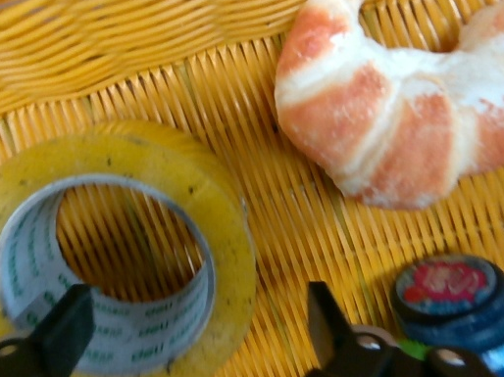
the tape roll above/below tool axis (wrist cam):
0.6 in up
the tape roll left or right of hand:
left
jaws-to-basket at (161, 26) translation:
0.5 in left, 4.3 in up and 0.3 in back
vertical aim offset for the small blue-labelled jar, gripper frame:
0.1 in down
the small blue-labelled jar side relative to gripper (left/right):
right
